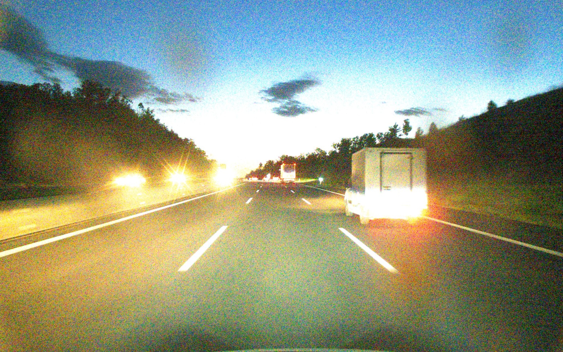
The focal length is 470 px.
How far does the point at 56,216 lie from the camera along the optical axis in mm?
13821

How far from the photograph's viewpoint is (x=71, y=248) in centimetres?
958

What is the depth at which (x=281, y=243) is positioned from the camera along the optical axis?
35.2 feet

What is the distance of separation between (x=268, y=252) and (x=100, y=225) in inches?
264

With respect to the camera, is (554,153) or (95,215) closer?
(95,215)

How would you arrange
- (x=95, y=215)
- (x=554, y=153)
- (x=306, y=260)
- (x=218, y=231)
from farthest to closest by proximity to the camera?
(x=554, y=153), (x=95, y=215), (x=218, y=231), (x=306, y=260)

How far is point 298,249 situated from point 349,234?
2.82m

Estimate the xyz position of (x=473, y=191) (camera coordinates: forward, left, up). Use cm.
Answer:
(2877, -1141, -104)

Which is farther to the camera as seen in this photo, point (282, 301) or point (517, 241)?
point (517, 241)

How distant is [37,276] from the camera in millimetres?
7057

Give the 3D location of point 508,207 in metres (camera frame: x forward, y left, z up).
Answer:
(21.22, -9.96, -1.45)

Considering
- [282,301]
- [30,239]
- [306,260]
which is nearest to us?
[282,301]

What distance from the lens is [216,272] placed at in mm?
7431

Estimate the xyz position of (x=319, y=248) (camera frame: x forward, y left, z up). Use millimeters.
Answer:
(9952, -709, -1515)

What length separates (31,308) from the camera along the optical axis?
5363mm

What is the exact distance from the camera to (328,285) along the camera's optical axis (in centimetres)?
656

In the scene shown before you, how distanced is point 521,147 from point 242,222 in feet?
81.3

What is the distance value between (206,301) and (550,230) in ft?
37.9

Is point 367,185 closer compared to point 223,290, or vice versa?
point 223,290

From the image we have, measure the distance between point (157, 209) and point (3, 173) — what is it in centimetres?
3985

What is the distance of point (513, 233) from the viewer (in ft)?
42.6

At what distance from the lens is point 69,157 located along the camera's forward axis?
228 ft

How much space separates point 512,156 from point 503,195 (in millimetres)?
8132
